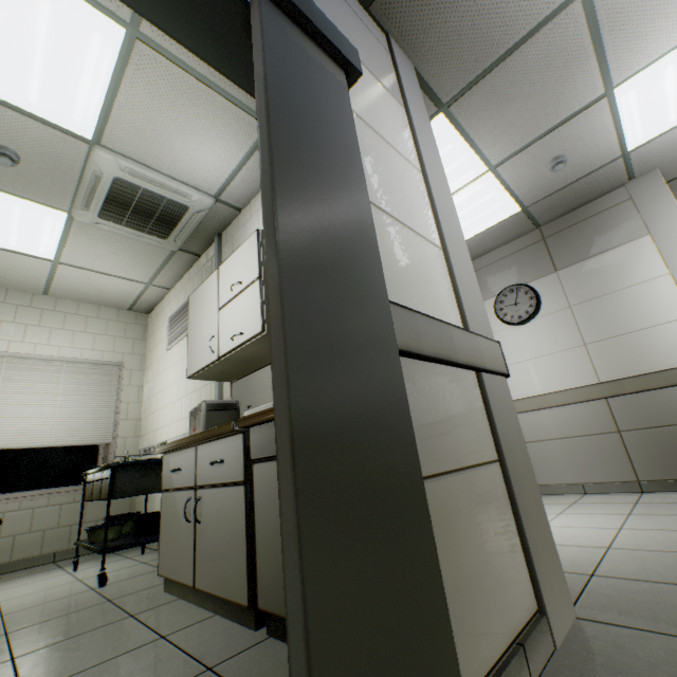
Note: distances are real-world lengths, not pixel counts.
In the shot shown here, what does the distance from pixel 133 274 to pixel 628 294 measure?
5.98 meters

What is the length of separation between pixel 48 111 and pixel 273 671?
360cm

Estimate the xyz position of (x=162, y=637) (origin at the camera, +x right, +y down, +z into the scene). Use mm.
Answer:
(-845, 1434, 1624)

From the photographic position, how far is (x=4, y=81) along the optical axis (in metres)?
2.23

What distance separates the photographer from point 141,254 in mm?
4066

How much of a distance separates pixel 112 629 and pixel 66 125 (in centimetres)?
334

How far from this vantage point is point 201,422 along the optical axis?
8.10ft

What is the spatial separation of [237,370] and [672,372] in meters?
4.26

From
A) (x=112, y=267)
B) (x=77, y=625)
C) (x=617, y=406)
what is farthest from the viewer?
(x=112, y=267)

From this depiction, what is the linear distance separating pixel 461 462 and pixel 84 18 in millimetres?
3105

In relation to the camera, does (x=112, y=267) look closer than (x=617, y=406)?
No

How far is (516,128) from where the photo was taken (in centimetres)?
306

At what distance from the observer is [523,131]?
10.2 ft

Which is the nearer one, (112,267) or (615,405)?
(615,405)

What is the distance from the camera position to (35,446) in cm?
405

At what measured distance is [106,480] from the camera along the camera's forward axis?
2.95 meters

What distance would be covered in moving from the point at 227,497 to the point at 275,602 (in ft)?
1.88

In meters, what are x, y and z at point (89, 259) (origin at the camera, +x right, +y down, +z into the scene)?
(-2.97, -0.94, 4.04)

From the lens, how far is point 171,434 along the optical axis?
4.05 meters

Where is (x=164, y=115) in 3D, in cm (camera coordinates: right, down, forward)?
(-132, -169, 257)

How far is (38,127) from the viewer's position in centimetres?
253

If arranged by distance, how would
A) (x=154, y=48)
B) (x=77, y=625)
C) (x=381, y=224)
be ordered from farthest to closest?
(x=154, y=48), (x=77, y=625), (x=381, y=224)

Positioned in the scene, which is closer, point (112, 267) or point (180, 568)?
point (180, 568)
